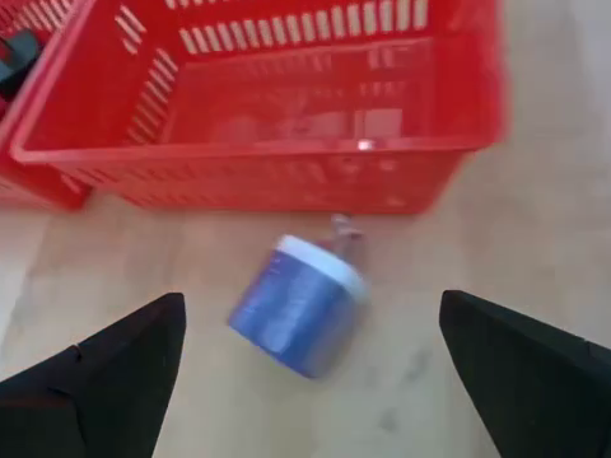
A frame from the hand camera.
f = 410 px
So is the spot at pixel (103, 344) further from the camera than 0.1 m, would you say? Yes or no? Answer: No
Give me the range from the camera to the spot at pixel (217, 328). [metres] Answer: Approximately 0.151 m
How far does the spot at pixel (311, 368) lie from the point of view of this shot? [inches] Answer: Approximately 5.1 in
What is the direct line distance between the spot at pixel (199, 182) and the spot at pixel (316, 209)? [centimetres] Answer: Approximately 4.5 cm
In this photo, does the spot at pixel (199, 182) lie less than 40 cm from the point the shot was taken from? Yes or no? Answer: Yes
